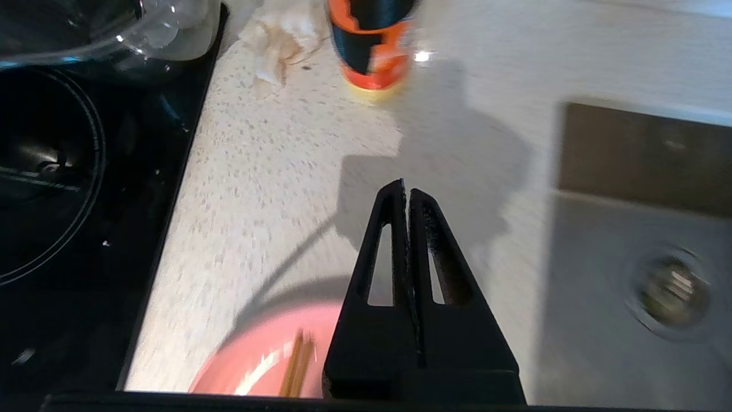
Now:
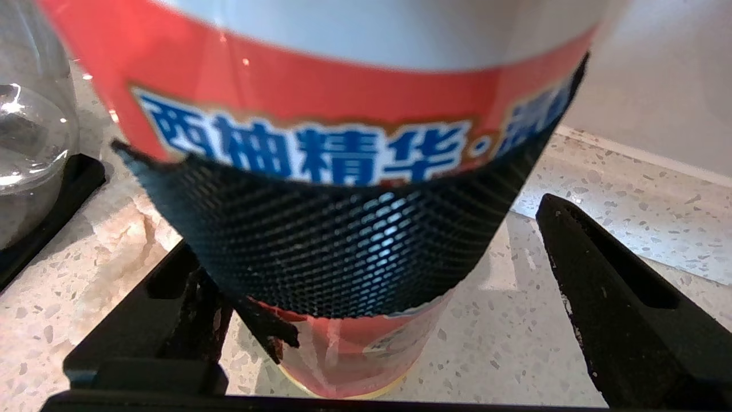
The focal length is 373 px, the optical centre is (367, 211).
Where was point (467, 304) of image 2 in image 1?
[413, 46]
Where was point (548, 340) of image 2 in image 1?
[453, 54]
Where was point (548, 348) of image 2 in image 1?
[453, 58]
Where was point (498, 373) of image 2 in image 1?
[430, 72]
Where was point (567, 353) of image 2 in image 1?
[462, 58]
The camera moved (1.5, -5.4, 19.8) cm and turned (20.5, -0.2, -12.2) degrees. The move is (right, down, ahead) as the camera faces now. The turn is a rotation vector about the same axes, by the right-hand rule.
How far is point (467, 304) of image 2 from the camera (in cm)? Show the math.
Match in image 1: (413, 46)
Lens distortion: small
Corrected for the turn = (413, 46) rotated by (-20.5, 0.2, 12.2) degrees = (428, 200)
Parallax in y = 200 - 304 = -104 px
Pixels from centre = 200 - 211 = -11 px
Depth = (focal length * move down - pixels from centre * move ahead) / parallax = (373 * (-5.4) - (-11) * 19.8) / (-104) = (-2014.2 - (-217.8)) / (-104) = -1796.4 / (-104) = 17.3 cm
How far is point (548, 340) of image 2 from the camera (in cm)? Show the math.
Match in image 1: (453, 54)
Lens distortion: small
Corrected for the turn = (453, 54) rotated by (-20.5, 0.2, 12.2) degrees = (464, 215)
Parallax in y = 215 - 340 = -125 px
Pixels from centre = 215 - 211 = 4 px
Depth = (focal length * move down - pixels from centre * move ahead) / parallax = (373 * (-5.4) - 4 * 19.8) / (-125) = (-2014.2 - 79.2) / (-125) = -2093.4 / (-125) = 16.7 cm
